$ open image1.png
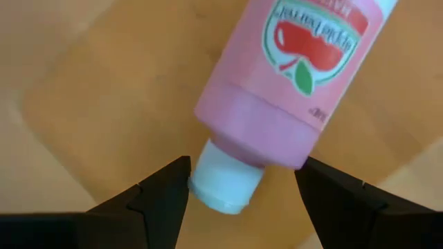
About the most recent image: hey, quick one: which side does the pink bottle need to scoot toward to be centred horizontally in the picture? left
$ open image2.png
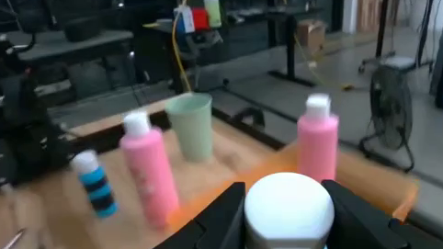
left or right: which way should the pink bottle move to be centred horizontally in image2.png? left
